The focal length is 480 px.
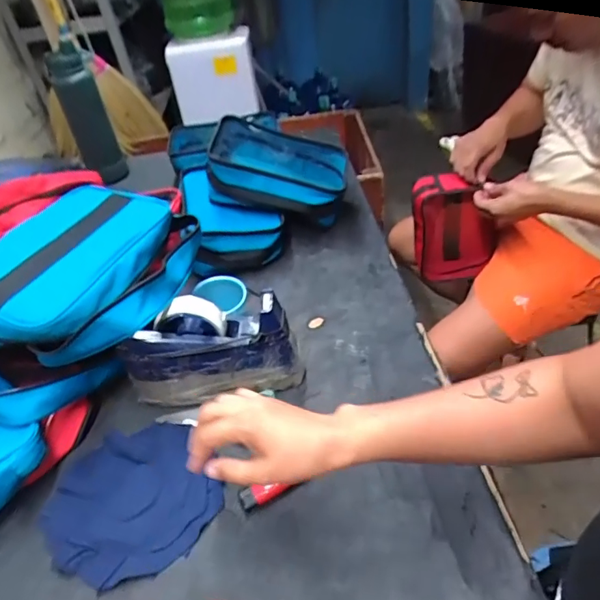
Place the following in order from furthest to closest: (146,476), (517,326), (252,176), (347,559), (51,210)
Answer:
(517,326) → (252,176) → (51,210) → (146,476) → (347,559)

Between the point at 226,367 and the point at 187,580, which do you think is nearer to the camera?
the point at 187,580

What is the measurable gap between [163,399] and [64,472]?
0.129 metres

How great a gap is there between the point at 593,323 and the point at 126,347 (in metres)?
0.945

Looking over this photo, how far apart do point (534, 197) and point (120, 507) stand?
32.41 inches

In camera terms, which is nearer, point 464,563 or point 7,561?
point 464,563

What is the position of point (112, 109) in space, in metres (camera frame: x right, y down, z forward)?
(-0.729, -0.739, 1.848)

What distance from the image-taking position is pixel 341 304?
2.302 feet

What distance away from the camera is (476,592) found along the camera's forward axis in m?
0.393

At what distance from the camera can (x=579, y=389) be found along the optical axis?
0.340m

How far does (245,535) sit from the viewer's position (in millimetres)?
456

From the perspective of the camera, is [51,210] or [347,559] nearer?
[347,559]

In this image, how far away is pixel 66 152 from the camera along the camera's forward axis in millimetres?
1776

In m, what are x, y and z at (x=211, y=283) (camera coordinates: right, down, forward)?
(-0.120, -0.022, 0.645)

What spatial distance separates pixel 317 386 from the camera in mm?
590

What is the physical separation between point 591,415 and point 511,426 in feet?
0.178

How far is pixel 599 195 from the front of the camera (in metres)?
0.830

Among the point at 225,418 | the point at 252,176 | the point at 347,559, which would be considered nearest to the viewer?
the point at 225,418

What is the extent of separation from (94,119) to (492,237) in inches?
37.44

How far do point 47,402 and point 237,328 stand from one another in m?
0.221

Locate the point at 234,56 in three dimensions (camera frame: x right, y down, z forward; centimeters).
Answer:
(-22.6, -84.0, 164.1)

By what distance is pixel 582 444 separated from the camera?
356 millimetres

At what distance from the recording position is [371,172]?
1.365m
